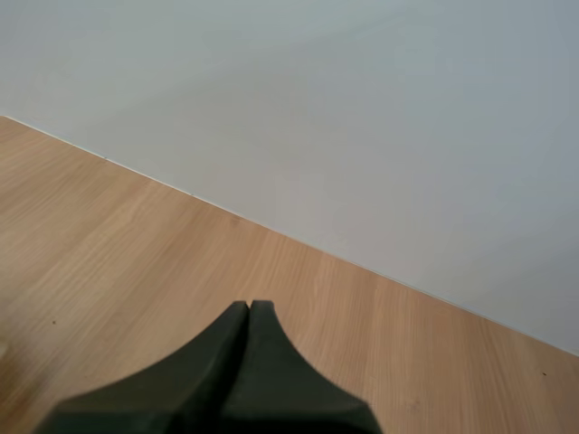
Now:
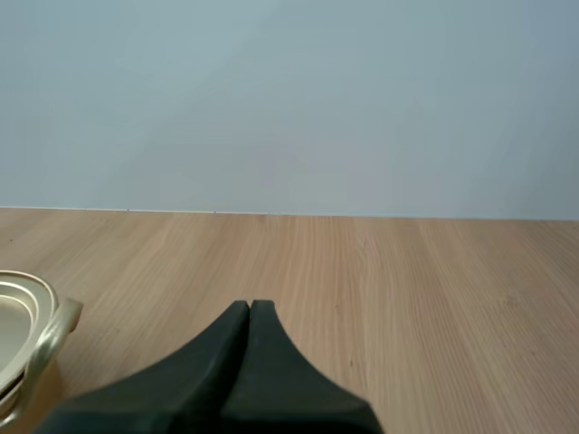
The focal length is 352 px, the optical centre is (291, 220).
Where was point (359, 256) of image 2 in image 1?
[308, 304]
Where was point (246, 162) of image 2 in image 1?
[236, 165]
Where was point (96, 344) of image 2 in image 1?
[28, 333]
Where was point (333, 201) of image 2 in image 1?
[309, 230]
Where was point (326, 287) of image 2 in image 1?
hidden
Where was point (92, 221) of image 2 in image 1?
[65, 161]
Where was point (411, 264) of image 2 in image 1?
[350, 331]
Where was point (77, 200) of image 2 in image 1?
[55, 128]
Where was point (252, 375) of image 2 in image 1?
on the gripper
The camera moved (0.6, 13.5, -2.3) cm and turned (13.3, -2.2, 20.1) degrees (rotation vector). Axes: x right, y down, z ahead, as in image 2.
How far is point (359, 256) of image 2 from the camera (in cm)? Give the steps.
Same point in image 1: (308, 304)
Lens distortion: small
Without the rotation = (308, 304) rotated by (-13.3, 2.2, -20.1) degrees = (369, 381)
Parallax in y = 381 - 256 = 125 px
Pixels from centre = 381 - 220 = 161 px
Depth = (focal length * move down - pixels from centre * move ahead) / parallax = (352 * 13.5 - 161 * (-2.3)) / 125 = (4752 - (-370.3)) / 125 = 5122.3 / 125 = 41.0 cm
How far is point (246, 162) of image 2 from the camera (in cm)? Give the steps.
Same point in image 1: (236, 165)
Lens distortion: small
Without the rotation = (236, 165) rotated by (-13.3, 2.2, -20.1) degrees = (248, 265)
Parallax in y = 265 - 162 = 103 px
Pixels from centre = 265 - 220 = 45 px
Depth = (focal length * move down - pixels from centre * move ahead) / parallax = (352 * 13.5 - 45 * (-2.3)) / 103 = (4752 - (-103.5)) / 103 = 4855.5 / 103 = 47.1 cm
